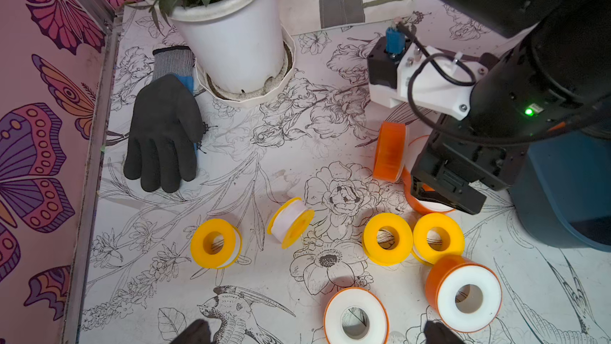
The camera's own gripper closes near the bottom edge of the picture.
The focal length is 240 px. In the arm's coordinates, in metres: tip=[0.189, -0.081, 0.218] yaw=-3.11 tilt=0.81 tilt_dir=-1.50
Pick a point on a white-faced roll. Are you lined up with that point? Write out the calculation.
White-faced roll: pixel (334, 323)
Going straight down, the gripper lands at: (327, 305)
Offset right in the image: about 0.007 m
Offset up in the image: about -0.018 m
Image right, in the arm's axes = (cos(yaw), sin(yaw)) = (cos(-3.11), sin(-3.11)) = (-1.000, -0.032)
Image up, in the arm's axes = (-sin(yaw), cos(yaw)) = (0.032, -1.000)
Move = offset right * image right + offset up * image up = 0.007 * (-1.000, -0.032) + (-0.018) * (0.032, -1.000) = (-0.008, 0.018) m
Target = tip + move = (0.189, -0.081) + (-0.008, 0.018) = (0.181, -0.063) m
Length of the move = sqrt((-0.008)^2 + 0.018^2) = 0.01970 m
Lined up (within 0.02 m)? 0.01970 < 0.02, so yes
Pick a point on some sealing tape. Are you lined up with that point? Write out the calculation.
Sealing tape: pixel (370, 240)
Going straight down, the gripper lands at: (327, 305)
Offset right in the image: about 0.053 m
Offset up in the image: about 0.067 m
Image right, in the arm's axes = (cos(yaw), sin(yaw)) = (cos(-3.11), sin(-3.11)) = (-1.000, -0.032)
Image up, in the arm's axes = (-sin(yaw), cos(yaw)) = (0.032, -1.000)
Move = offset right * image right + offset up * image up = 0.053 * (-1.000, -0.032) + 0.067 * (0.032, -1.000) = (-0.051, -0.069) m
Target = tip + move = (0.189, -0.081) + (-0.051, -0.069) = (0.138, -0.150) m
Length of the move = sqrt((-0.051)^2 + (-0.069)^2) = 0.086 m
Lined up (within 0.02 m)? 0.086 >= 0.02, so no
